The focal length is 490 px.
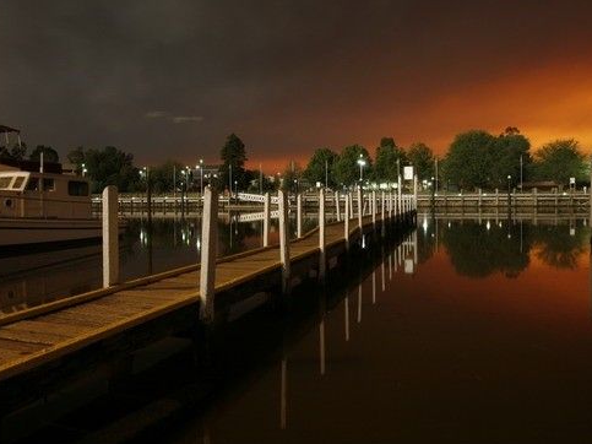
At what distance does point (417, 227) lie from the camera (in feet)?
114

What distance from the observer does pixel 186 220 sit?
157ft

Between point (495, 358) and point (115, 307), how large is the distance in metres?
5.37

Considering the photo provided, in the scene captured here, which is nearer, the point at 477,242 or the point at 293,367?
the point at 293,367

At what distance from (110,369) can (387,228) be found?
20.3m

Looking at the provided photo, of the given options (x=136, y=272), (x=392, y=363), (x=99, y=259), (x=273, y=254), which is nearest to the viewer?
(x=392, y=363)

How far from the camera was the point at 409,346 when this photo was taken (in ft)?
25.8

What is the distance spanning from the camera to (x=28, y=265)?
17.3 metres

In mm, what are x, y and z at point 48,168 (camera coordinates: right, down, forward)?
(-11527, -2495, 22726)

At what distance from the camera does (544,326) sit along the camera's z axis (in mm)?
8837

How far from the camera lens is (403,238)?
1034 inches

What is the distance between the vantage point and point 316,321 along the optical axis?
9672mm

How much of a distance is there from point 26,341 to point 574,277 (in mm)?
13849

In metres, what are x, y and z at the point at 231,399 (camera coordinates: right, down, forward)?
(-0.78, 2.12, 5.91)

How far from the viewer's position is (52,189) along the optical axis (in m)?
21.8

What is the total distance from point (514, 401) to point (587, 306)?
6.07 metres

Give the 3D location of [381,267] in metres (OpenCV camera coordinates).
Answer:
(2.92, 1.55, 16.47)

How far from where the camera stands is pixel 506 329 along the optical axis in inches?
344

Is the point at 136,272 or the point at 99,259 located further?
the point at 99,259

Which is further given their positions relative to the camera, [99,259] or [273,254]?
[99,259]

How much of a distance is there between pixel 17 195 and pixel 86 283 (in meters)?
8.72

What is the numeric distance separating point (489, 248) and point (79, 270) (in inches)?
646

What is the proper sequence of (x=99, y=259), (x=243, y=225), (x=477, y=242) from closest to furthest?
(x=99, y=259), (x=477, y=242), (x=243, y=225)
